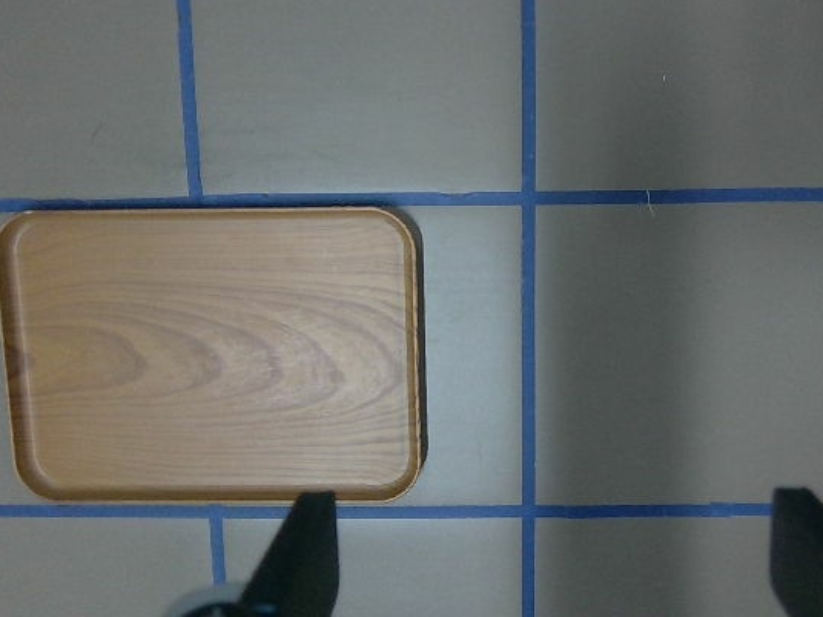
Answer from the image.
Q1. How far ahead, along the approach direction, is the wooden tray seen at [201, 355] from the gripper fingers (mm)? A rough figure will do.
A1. about 369 millimeters

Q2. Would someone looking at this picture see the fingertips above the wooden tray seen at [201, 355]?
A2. no

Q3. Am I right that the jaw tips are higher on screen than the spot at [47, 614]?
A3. yes

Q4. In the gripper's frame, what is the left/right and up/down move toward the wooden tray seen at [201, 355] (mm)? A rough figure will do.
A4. 232 millimeters to the left / 60 millimeters down

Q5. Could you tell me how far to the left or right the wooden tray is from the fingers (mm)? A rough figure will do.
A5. 232 millimeters to the left

